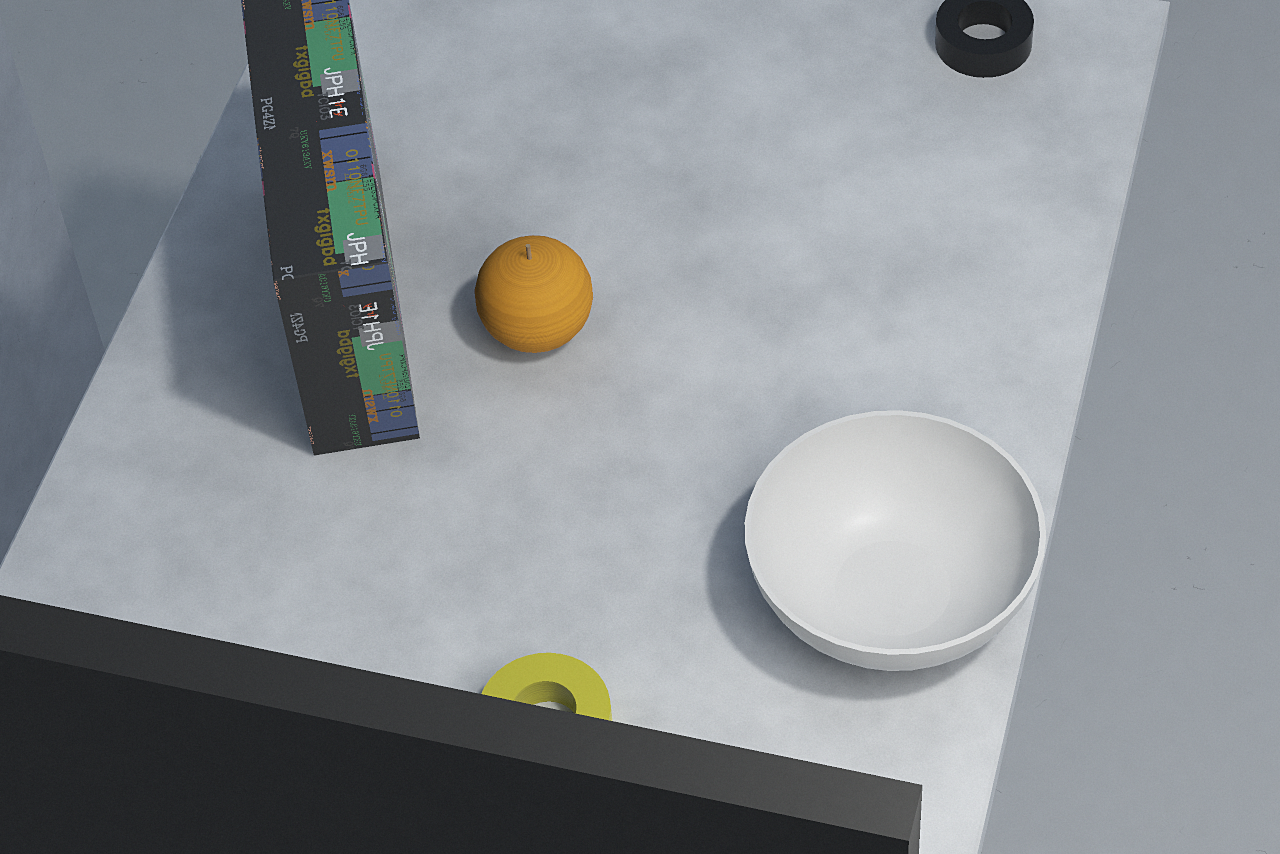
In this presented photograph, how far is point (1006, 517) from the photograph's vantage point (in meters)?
1.453

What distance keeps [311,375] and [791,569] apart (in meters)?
0.267

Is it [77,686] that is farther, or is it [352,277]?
[352,277]

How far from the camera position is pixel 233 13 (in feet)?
9.016

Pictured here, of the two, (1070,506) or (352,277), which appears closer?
(352,277)

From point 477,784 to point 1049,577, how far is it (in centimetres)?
144.4

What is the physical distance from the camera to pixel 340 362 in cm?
148.0

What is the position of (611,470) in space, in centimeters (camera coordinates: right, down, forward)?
(-1.5, 2.3, 152.1)

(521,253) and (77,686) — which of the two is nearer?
(77,686)

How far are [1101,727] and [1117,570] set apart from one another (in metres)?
0.149

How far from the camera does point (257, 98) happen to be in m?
1.500

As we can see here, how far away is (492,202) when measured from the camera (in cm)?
164.3

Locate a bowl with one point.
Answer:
[895,539]

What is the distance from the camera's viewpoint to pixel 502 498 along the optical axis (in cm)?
151.3

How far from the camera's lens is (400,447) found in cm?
153.7

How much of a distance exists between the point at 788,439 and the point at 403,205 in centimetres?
27.9

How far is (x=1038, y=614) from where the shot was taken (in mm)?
2280

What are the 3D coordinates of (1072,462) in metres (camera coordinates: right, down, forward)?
(0.357, 0.029, 2.370)
